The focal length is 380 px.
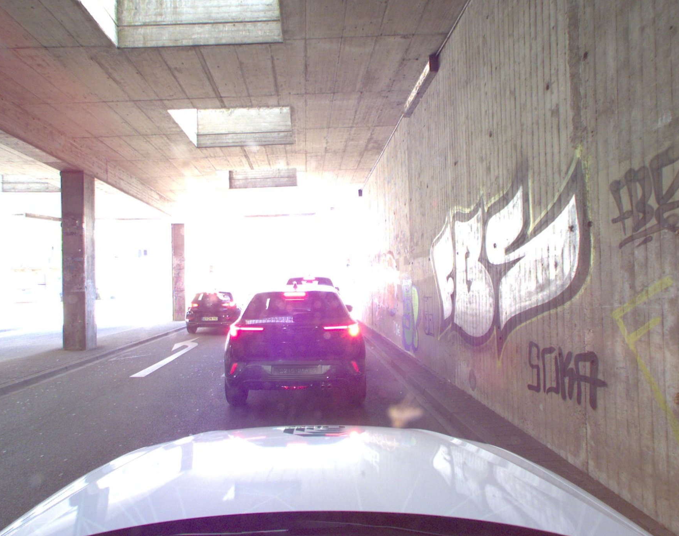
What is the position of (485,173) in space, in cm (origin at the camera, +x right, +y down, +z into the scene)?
(163, -105, 447)

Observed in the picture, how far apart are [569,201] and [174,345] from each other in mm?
8988

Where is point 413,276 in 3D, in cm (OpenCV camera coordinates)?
(139, 17, 737)

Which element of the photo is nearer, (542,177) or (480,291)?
(542,177)

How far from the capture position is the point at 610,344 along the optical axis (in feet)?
8.84

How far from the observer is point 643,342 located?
2457 millimetres

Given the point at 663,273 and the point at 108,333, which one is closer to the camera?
the point at 663,273

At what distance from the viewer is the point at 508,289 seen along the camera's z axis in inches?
157

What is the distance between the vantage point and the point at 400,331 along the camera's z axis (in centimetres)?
848

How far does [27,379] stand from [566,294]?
7287 millimetres

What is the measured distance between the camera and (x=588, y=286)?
114 inches

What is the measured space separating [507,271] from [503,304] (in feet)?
1.15

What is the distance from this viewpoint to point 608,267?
2.71 metres

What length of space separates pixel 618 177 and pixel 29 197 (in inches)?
652

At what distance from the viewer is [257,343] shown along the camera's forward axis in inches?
174

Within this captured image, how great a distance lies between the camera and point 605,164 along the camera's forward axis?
2.76 m

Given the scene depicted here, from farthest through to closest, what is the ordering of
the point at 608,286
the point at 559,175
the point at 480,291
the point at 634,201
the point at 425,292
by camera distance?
the point at 425,292 → the point at 480,291 → the point at 559,175 → the point at 608,286 → the point at 634,201

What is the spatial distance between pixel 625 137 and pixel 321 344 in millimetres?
3195

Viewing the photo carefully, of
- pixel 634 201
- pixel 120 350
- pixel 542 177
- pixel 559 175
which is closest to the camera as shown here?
pixel 634 201

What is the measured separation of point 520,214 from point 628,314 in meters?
1.44

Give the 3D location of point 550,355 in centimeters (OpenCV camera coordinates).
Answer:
(177, 74, 332)

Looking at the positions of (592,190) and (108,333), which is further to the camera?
(108,333)

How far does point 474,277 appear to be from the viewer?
4753 millimetres
